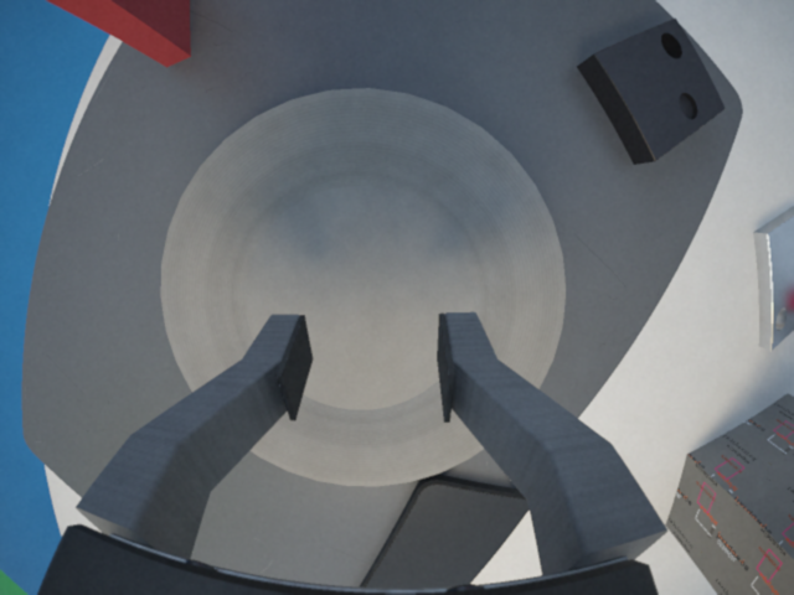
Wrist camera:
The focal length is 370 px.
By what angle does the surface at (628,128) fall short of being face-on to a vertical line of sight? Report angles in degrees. Approximately 90°
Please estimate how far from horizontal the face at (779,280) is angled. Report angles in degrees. Approximately 0°
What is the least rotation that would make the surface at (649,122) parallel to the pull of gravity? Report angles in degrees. Approximately 90°
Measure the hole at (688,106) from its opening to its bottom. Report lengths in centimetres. Approximately 0.4 centimeters
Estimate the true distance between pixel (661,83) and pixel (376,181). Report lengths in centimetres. Approximately 14.5 centimeters
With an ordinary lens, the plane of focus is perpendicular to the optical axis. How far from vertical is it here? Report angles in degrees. Approximately 77°
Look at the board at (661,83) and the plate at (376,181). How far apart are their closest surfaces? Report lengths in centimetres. Approximately 6.0 centimeters
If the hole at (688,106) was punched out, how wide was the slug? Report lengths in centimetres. Approximately 1.4 centimeters
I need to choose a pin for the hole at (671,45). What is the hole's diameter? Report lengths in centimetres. Approximately 1.5 centimeters
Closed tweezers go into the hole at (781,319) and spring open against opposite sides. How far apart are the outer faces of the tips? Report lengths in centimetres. Approximately 1.7 centimeters
